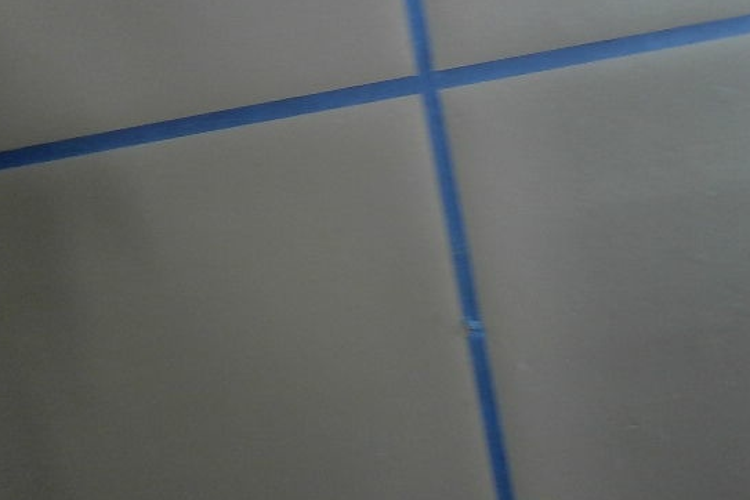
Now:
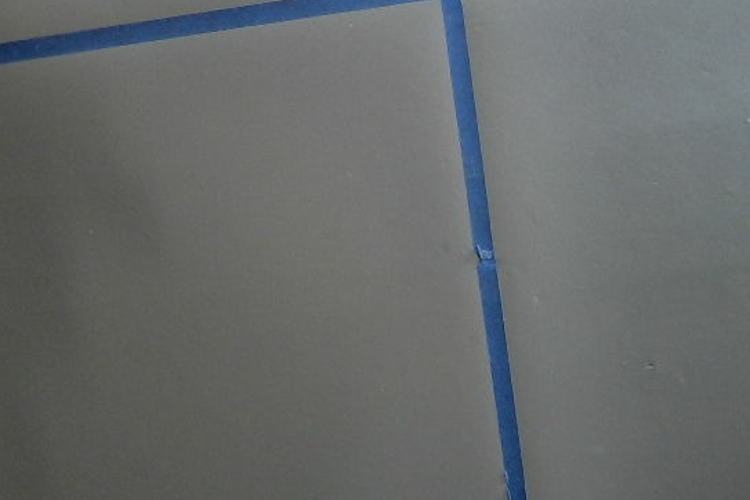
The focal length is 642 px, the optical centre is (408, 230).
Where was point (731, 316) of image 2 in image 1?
[707, 377]
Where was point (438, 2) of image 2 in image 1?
[418, 97]
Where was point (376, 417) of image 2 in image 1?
[375, 483]
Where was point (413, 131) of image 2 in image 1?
[400, 214]
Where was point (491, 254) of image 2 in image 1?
[478, 325]
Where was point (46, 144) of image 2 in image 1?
[65, 237]
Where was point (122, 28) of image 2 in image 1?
[133, 130]
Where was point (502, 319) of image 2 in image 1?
[490, 386]
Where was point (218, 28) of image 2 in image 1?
[220, 127]
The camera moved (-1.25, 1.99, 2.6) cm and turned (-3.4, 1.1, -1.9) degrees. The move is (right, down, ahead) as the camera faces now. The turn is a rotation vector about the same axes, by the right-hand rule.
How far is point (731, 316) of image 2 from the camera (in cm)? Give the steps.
Match in image 1: (707, 377)
Lens distortion: small
Without the rotation = (707, 377) rotated by (3.4, -1.1, 1.9) degrees = (684, 346)
Shift in x = 684 - 731 = -47 px
Pixels from centre = 684 - 408 = 276 px
Depth = (focal length × move right - pixels from centre × move ahead) / shift = (642 × (-1.25) - 276 × 2.6) / (-47) = (-802.5 - 717.6) / (-47) = -1520.1 / (-47) = 32.3 cm
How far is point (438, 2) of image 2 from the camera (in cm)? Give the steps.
Match in image 1: (418, 97)
Lens distortion: small
Without the rotation = (418, 97) rotated by (3.4, -1.1, 1.9) degrees = (411, 57)
Shift in y = 57 - 2 = 55 px
Pixels from centre = 57 - 230 = -173 px
Depth = (focal length × move down - pixels from centre × move ahead) / shift = (642 × 1.99 - (-173) × 2.6) / 55 = (1277.58 - (-449.8)) / 55 = 1727.38 / 55 = 31.4 cm
